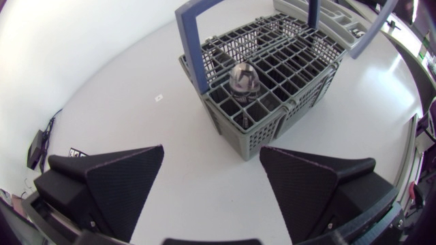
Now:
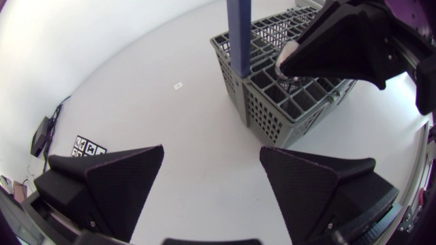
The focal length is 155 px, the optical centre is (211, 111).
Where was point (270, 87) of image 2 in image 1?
[226, 101]
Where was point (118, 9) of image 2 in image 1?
[102, 23]
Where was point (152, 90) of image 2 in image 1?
[136, 102]
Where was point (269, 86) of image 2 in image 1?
[225, 101]
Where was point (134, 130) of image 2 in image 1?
[121, 141]
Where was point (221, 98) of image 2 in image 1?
[196, 108]
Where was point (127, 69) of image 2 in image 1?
[112, 83]
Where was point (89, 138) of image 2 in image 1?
[81, 150]
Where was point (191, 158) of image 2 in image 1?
[171, 165]
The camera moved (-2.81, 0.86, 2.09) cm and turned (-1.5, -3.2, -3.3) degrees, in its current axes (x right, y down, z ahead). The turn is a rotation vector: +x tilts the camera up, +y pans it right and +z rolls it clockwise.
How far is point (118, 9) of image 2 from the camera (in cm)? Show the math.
Same point in image 1: (102, 23)
Lens distortion: too large to triangulate
Depth ~ 39.9 cm
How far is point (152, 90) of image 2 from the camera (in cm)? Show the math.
Same point in image 1: (136, 102)
Lens distortion: too large to triangulate
Depth ~ 33.5 cm
